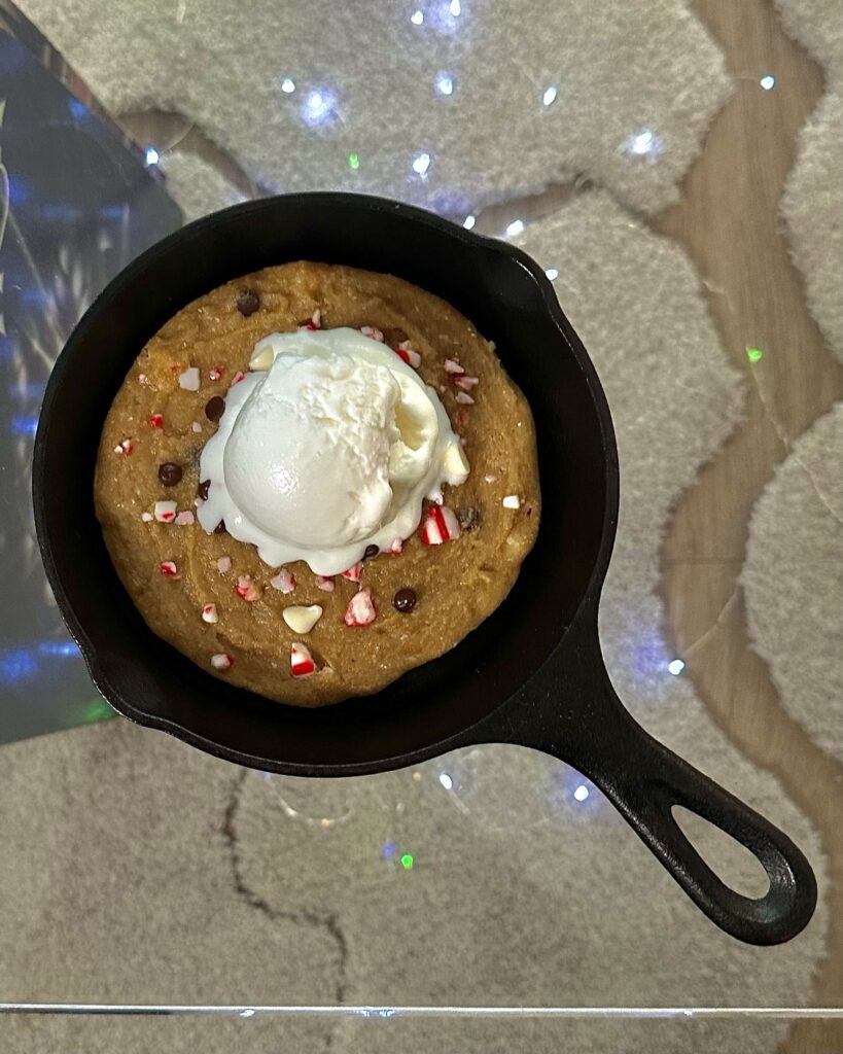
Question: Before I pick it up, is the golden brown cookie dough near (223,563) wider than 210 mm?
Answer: No.

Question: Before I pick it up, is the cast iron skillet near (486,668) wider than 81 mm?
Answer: Yes.

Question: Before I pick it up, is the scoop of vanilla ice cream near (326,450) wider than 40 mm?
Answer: Yes.

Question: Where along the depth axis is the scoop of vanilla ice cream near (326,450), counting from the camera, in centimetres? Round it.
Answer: 38 cm.

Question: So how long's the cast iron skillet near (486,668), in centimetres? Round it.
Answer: 27 cm.

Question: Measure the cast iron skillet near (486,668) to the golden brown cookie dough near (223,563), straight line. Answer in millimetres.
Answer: 84 mm.

